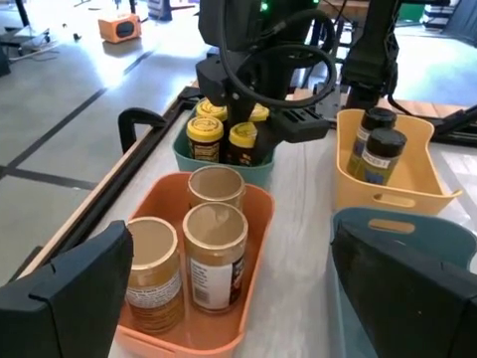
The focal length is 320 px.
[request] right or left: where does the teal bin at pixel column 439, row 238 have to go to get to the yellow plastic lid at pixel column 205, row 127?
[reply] left
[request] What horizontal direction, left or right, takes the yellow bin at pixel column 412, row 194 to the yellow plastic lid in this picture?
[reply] left
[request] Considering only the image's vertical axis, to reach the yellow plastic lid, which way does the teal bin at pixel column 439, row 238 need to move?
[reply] up
